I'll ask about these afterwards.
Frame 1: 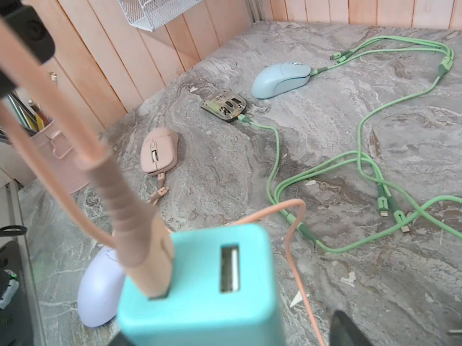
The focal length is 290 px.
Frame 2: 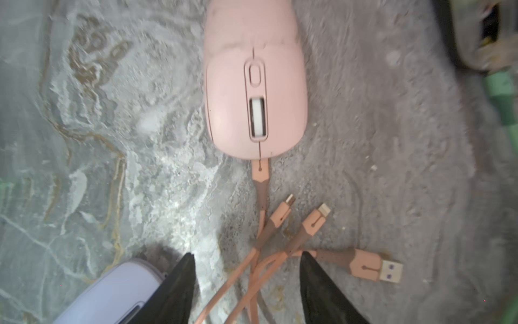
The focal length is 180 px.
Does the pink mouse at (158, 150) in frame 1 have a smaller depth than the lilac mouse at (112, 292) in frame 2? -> Nope
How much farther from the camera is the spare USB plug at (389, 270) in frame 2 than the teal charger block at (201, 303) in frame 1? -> 3.6 centimetres
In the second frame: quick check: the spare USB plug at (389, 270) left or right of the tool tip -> Right
